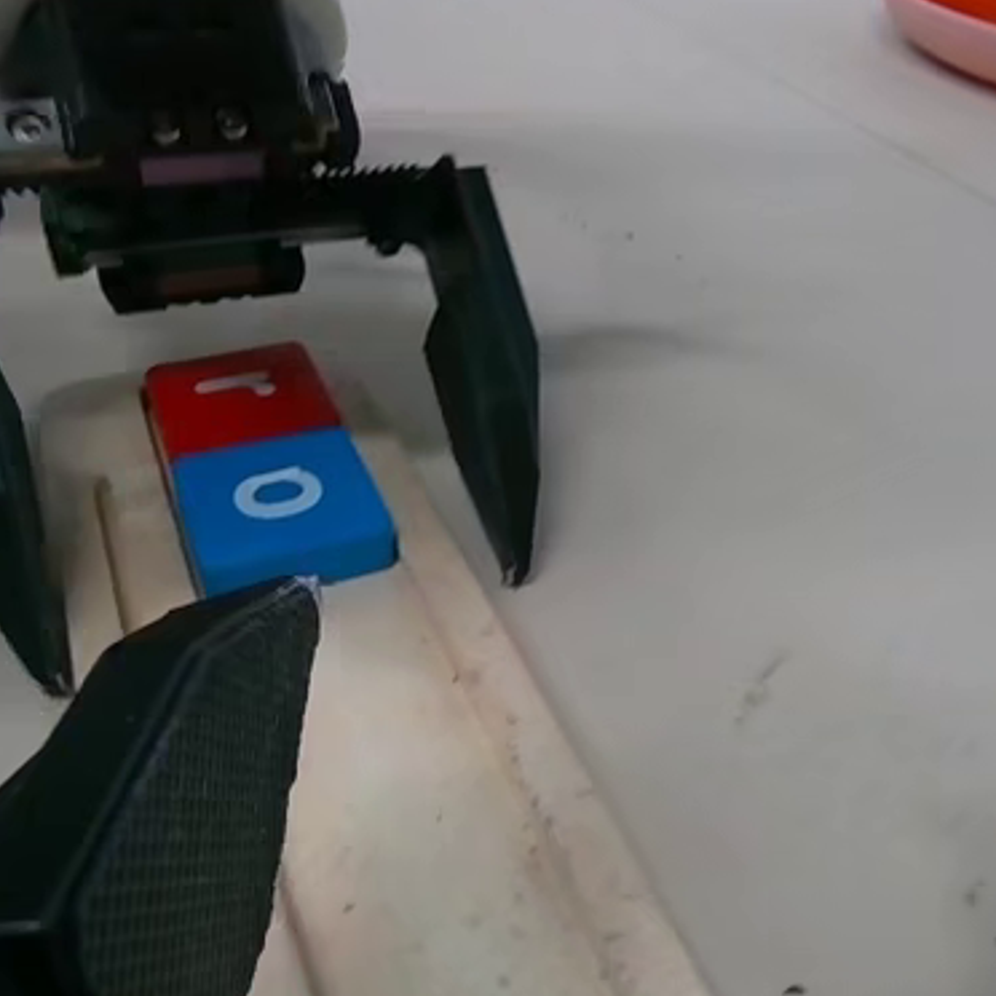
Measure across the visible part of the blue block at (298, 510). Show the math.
True size ≈ 3.2 cm
Edge pixels: (183, 534), (377, 495)
Size in pixels = √((377 − 183)² + (534 − 495)²) = 198 px
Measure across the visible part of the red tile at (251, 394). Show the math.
True size ≈ 3.2 cm
Edge pixels: (150, 417), (320, 380)
Size in pixels = √((320 − 150)² + (417 − 380)²) = 174 px
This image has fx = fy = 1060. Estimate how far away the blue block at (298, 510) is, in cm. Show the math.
Distance from the camera = focal length × true size / size in pixels = 1060 × 3.2 / 198 = 17.1 cm
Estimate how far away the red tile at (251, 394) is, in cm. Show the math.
Distance from the camera = focal length × true size / size in pixels = 1060 × 3.2 / 174 = 19.5 cm
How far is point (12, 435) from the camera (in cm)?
16.4
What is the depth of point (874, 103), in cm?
38.4
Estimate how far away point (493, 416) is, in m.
0.187
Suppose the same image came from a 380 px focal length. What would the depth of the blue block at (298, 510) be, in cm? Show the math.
Distance from the camera = focal length × true size / size in pixels = 380 × 3.2 / 198 = 6.1 cm
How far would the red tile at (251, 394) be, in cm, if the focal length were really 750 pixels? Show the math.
Distance from the camera = focal length × true size / size in pixels = 750 × 3.2 / 174 = 13.8 cm
